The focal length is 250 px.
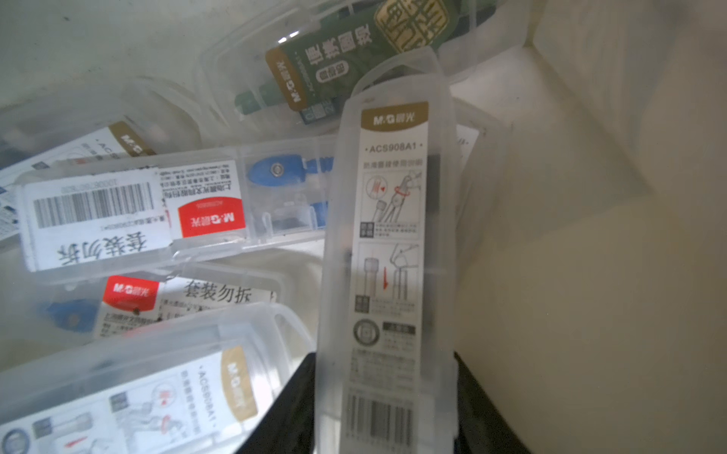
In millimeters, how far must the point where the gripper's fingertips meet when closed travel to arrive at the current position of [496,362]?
55

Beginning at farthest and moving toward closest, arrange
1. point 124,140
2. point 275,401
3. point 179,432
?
point 124,140 → point 179,432 → point 275,401

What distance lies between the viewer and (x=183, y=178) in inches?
4.28

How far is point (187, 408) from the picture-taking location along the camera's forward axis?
95 millimetres

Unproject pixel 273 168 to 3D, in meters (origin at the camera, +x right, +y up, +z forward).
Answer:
(-0.047, 0.023, 0.118)

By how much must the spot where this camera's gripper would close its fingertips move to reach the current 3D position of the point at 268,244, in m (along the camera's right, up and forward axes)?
(-0.050, 0.040, 0.023)

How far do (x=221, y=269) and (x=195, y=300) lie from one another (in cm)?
1.7

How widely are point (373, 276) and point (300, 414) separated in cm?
4.0

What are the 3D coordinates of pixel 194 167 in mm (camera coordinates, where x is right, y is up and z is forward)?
(-78, 22, 110)

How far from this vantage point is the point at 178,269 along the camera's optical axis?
0.373 ft

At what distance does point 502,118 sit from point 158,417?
0.602ft

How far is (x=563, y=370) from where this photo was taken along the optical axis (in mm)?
108

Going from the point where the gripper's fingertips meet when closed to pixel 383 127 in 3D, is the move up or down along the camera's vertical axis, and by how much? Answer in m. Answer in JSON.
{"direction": "up", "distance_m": 0.079}

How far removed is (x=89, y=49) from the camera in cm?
15.7

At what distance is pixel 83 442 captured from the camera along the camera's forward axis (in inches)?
3.39

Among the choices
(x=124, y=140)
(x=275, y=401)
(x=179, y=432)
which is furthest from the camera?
(x=124, y=140)

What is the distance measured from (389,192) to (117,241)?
113mm

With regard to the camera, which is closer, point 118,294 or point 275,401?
point 275,401

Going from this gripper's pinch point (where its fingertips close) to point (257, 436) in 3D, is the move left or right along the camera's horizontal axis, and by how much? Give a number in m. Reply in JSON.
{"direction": "left", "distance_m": 0.028}

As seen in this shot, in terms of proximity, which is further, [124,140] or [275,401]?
[124,140]

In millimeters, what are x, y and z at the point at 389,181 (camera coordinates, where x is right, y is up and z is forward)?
(5, 12, 80)

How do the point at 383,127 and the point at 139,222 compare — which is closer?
the point at 383,127

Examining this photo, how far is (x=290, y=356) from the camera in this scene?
0.114 m

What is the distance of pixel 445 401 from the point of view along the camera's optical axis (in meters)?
0.070

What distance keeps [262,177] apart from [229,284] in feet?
0.159

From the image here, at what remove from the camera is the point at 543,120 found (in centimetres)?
12.3

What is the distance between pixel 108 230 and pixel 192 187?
1.35 inches
